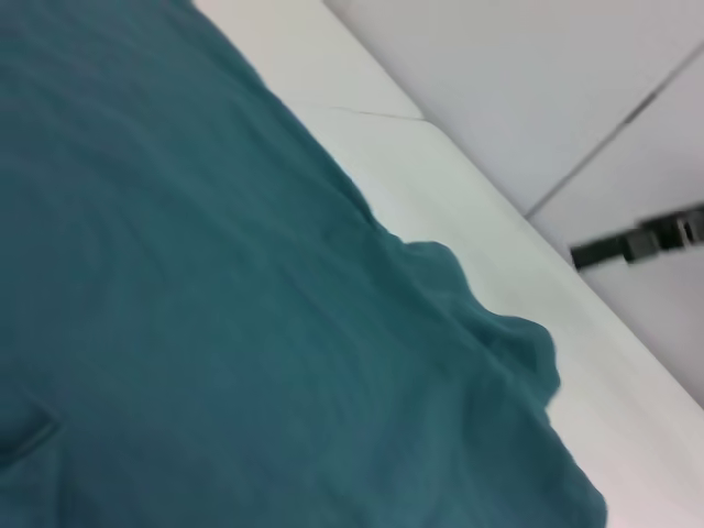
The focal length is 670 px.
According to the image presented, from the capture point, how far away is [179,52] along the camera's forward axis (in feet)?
1.764

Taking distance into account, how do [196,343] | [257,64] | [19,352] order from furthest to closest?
[257,64], [196,343], [19,352]

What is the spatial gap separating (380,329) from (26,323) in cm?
22.5

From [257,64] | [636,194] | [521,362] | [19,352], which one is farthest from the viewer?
[636,194]

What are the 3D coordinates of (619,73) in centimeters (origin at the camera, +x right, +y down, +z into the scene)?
(30.3, -21.5, 74.5)

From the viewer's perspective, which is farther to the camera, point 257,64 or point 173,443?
point 257,64

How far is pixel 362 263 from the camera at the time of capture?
482mm

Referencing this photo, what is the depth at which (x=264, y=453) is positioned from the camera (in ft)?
1.014

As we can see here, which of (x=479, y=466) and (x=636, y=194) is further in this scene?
(x=636, y=194)

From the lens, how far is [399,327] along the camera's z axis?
0.455 metres

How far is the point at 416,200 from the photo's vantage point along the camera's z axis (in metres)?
0.646

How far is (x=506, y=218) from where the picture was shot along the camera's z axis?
30.97 inches

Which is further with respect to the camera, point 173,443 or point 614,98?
point 614,98

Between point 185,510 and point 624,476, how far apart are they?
38.1 centimetres

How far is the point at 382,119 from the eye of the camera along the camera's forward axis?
75.0 centimetres

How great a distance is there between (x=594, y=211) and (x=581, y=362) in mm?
237

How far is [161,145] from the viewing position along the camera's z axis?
1.407ft

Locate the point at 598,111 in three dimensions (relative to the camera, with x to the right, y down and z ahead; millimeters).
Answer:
(287, -177, 764)

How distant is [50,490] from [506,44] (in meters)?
0.733

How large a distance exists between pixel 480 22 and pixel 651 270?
35.7 centimetres

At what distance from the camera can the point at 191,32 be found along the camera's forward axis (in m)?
0.572

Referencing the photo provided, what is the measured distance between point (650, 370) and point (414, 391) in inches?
16.96

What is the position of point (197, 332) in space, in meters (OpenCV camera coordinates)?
(-0.073, 0.032, 0.335)
